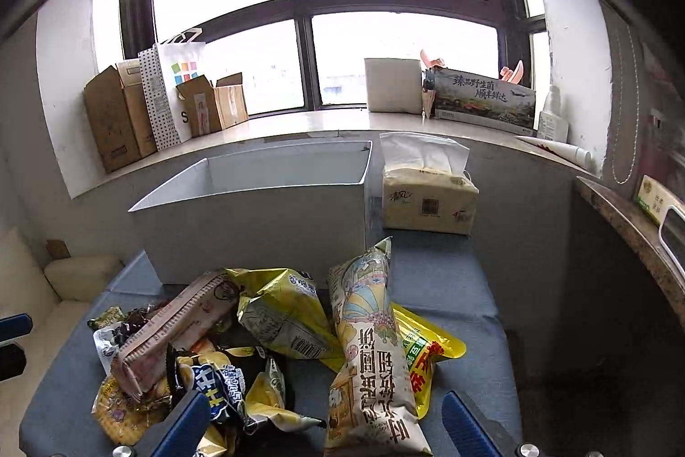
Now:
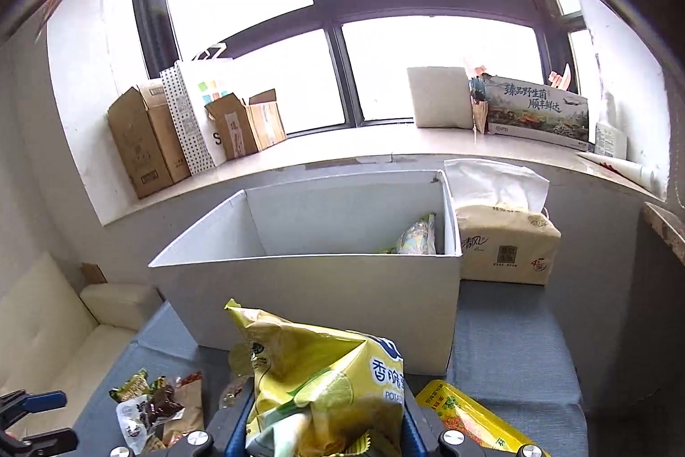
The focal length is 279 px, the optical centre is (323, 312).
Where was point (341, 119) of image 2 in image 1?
[300, 103]
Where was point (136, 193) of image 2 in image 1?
[105, 168]
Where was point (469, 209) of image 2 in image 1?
[398, 171]
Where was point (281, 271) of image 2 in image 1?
[241, 201]
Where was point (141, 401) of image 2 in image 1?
[116, 327]
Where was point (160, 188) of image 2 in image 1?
[128, 162]
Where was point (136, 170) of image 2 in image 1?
[107, 145]
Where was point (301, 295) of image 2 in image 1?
[255, 220]
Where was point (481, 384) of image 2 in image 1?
[405, 297]
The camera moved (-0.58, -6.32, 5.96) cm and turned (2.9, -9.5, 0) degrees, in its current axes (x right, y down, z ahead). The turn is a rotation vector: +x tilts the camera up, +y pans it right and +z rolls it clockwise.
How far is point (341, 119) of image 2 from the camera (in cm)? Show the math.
Same point in image 1: (300, 103)
Lens distortion: too large to triangulate
Estimated depth ~ 80.3 cm
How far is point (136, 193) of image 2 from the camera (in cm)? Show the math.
Same point in image 1: (105, 168)
Lens distortion: too large to triangulate
Estimated depth ~ 78.8 cm
